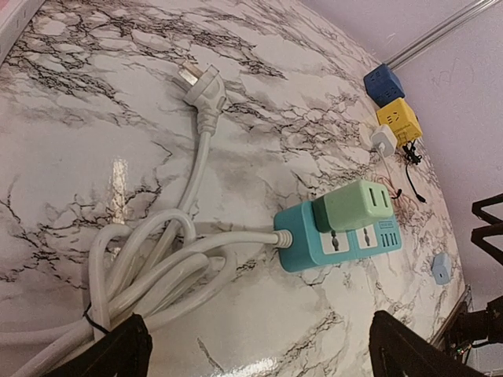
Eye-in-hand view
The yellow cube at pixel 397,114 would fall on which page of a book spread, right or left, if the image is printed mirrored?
Left
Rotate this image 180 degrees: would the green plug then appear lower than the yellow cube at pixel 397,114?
No
